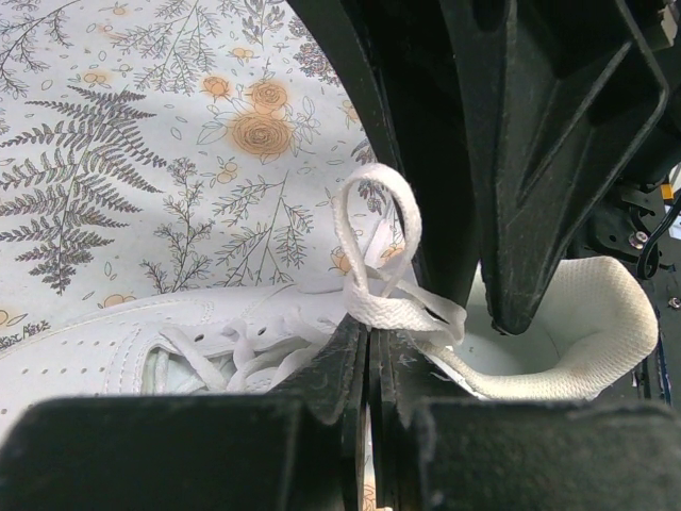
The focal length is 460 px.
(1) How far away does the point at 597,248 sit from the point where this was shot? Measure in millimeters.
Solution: 332 mm
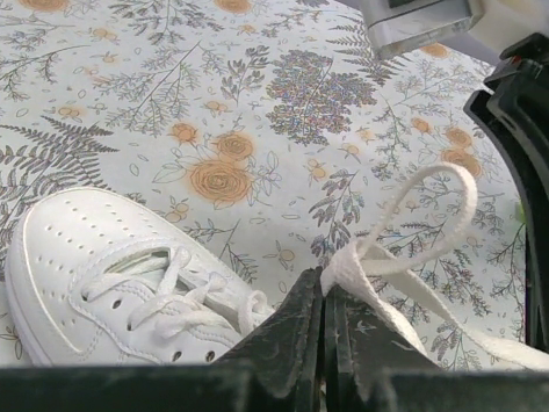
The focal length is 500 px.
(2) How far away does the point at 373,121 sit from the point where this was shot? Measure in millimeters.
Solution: 455 mm
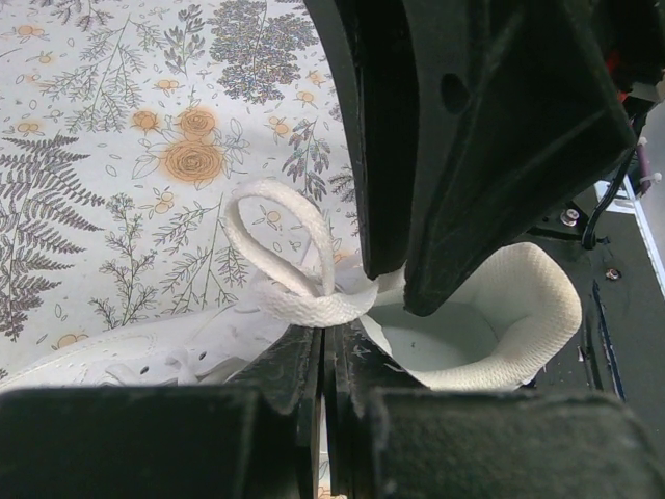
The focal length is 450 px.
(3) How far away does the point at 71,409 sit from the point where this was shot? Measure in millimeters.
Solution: 32 mm
